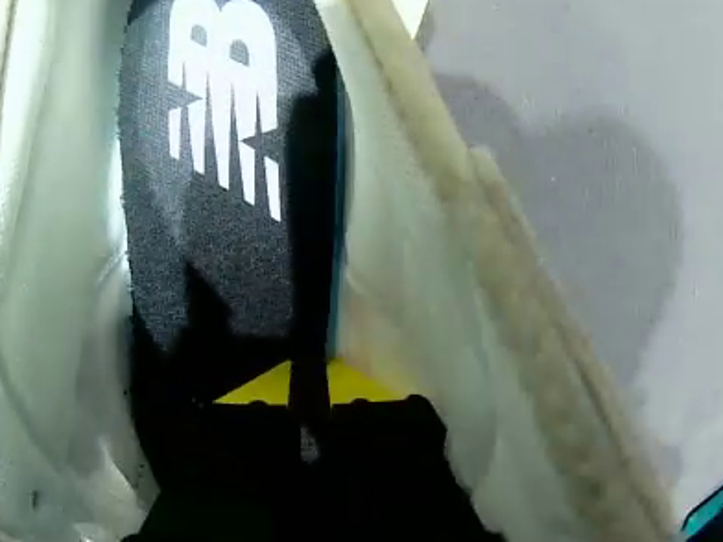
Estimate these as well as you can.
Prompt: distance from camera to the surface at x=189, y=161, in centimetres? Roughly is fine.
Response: 9

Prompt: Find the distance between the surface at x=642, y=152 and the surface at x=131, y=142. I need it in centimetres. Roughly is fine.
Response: 19

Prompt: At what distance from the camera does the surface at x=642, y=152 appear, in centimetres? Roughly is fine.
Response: 13

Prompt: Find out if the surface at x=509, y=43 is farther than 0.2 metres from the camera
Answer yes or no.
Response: No.

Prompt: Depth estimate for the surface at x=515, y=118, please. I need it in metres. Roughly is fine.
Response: 0.13

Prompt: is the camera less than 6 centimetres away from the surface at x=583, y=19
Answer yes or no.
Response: No.

